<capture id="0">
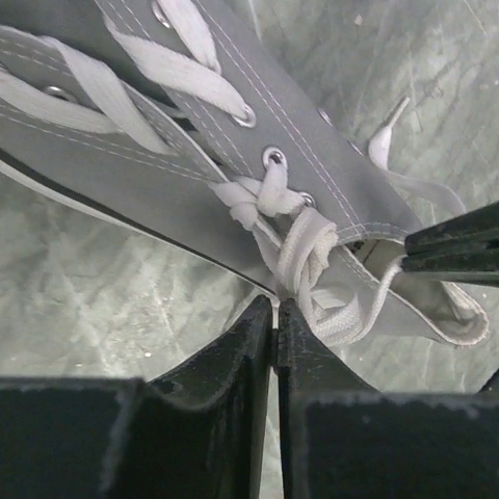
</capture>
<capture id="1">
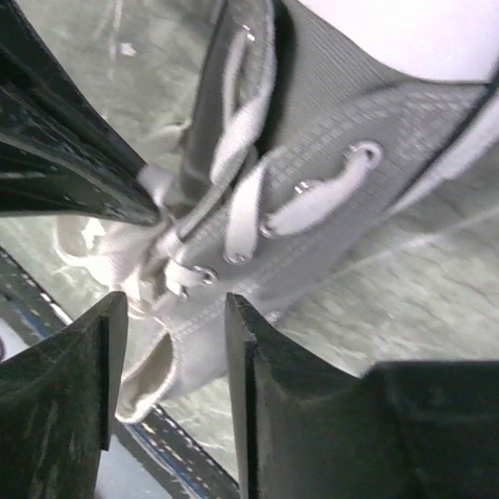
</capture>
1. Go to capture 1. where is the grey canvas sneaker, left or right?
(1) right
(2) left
(1)
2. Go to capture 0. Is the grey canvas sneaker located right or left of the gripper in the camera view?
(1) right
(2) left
(2)
